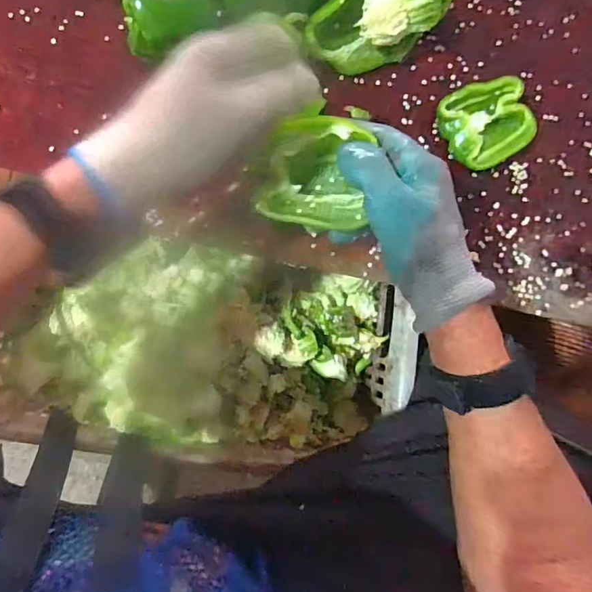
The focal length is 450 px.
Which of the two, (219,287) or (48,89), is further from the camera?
(219,287)

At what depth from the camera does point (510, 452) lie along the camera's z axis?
306mm

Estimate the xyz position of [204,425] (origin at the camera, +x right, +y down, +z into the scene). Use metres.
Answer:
(-0.104, 0.141, 0.497)

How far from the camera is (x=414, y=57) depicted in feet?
1.487

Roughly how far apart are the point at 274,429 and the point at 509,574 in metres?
0.296

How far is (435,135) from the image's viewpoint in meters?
0.454

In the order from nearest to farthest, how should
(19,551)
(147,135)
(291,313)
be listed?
(147,135) → (19,551) → (291,313)

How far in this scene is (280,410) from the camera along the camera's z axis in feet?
1.838

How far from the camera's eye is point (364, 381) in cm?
60.7

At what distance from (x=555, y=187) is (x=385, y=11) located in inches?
9.28

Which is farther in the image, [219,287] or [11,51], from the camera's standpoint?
[219,287]

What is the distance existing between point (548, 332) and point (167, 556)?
498mm

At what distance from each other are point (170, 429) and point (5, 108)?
1.187 feet

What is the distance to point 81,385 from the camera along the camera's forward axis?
0.504m

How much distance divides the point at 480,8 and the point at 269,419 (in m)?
0.497

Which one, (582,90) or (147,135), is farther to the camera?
(582,90)

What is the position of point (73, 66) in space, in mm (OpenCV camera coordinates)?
(-216, -222, 388)

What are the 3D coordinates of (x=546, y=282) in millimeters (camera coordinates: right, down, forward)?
(230, -16, 472)

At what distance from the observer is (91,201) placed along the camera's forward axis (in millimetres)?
229

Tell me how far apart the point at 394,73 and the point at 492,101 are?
9.3cm

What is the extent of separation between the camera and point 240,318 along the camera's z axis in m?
0.520

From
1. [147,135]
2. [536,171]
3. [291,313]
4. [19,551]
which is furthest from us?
[291,313]

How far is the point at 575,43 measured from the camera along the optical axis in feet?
1.565
